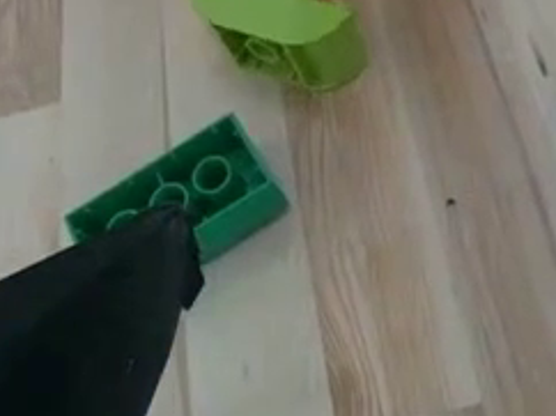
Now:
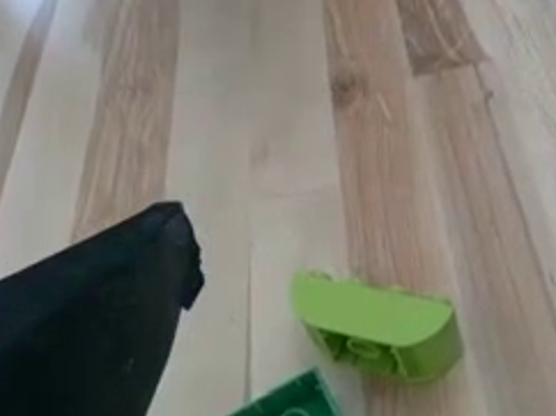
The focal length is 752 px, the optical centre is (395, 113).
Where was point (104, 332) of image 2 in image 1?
on the gripper
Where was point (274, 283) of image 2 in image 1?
[189, 41]
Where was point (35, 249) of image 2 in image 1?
out of view
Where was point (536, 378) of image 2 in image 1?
[467, 111]
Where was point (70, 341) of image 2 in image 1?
on the gripper
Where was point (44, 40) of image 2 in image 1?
out of view
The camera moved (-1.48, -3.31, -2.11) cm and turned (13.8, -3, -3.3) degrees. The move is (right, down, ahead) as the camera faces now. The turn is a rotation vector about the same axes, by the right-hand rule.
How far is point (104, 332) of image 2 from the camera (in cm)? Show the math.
In image 1: it moves with the camera, so can't triangulate
Depth by eye ≈ 8.2 cm
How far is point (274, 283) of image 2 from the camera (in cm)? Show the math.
In image 1: (189, 41)
Lens distortion: small
Without the rotation = (189, 41) rotated by (-13.8, 3, 3.3) degrees = (229, 212)
Disparity in y = 212 − 283 = -71 px
Pixels from centre = 212 − 113 = 99 px
Depth = (focal length × move down − pixels from centre × move ahead) / disparity = (752 × (-3.31) − 99 × (-2.11)) / (-71) = (-2489.12 − (-208.89)) / (-71) = -2280.23 / (-71) = 32.1 cm
